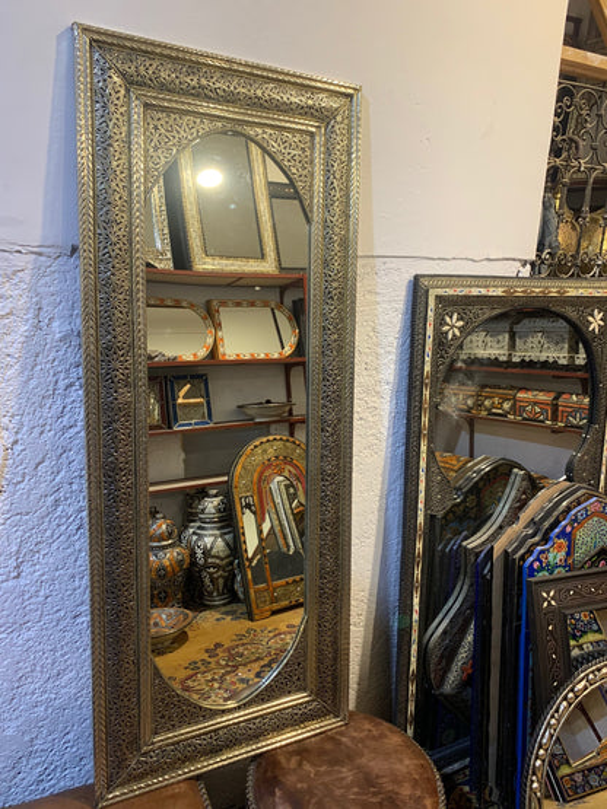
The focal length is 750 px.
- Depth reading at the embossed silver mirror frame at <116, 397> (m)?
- 1.45 meters
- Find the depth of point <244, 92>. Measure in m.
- 1.50 meters
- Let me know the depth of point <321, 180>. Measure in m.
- 1.60 meters
